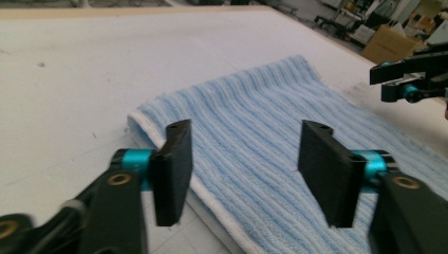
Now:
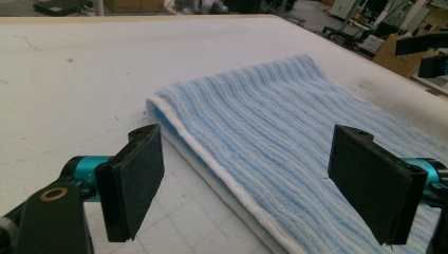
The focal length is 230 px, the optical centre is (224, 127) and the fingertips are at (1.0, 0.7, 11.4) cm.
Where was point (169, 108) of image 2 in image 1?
[152, 127]
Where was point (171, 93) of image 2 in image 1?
[155, 108]
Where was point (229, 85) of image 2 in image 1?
[220, 94]
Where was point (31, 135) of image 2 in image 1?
out of view
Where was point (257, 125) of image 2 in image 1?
[249, 140]
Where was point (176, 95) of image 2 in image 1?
[161, 110]
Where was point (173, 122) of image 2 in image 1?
[157, 143]
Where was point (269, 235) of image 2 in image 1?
out of view
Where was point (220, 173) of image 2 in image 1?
[209, 202]
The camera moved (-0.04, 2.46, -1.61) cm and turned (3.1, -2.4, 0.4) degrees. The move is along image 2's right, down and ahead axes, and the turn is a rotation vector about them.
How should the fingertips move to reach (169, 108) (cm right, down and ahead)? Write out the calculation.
In image 1: (152, 127)
Lens distortion: small
With the camera's turn undone = (152, 127) rotated by (-3.1, 2.4, -0.4) degrees = (162, 140)
Disparity in y = 140 - 108 = 32 px
Pixels from centre = 140 - 127 = 13 px
Depth = (focal length · move down - pixels from centre · move ahead) / disparity = (230 · 2.46 - 13 · (-1.61)) / 32 = (565.8 - (-20.93)) / 32 = 586.73 / 32 = 18.3 cm
Right of the camera = (x - centre x) · depth / focal length = (169 - 224) · 18.3 / 230 = -4.4 cm
Down from the camera = (y - centre y) · depth / focal length = (108 - 127) · 18.3 / 230 = -1.5 cm
From the fingertips = (right, down, depth) - fingertips = (-4.4, -1.5, 18.3) - (1.0, 0.7, 11.4) = (-5.4, -2.2, 6.9) cm
Would closing now pinch that exact spot? no
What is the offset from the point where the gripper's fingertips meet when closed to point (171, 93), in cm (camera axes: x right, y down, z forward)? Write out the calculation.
In image 1: (155, 108)
Lens distortion: small
With the camera's turn undone = (155, 108) rotated by (-3.1, 2.4, -0.4) degrees = (165, 121)
Disparity in y = 121 - 93 = 28 px
Pixels from centre = 121 - 127 = -6 px
Depth = (focal length · move down - pixels from centre · move ahead) / disparity = (230 · 2.46 - (-6) · (-1.61)) / 28 = (565.8 - 9.66) / 28 = 556.14 / 28 = 19.9 cm
Right of the camera = (x - centre x) · depth / focal length = (171 - 224) · 19.9 / 230 = -4.6 cm
Down from the camera = (y - centre y) · depth / focal length = (93 - 127) · 19.9 / 230 = -2.9 cm
From the fingertips = (right, down, depth) - fingertips = (-4.6, -2.9, 19.9) - (1.0, 0.7, 11.4) = (-5.6, -3.6, 8.5) cm
Would closing now pinch that exact spot? no
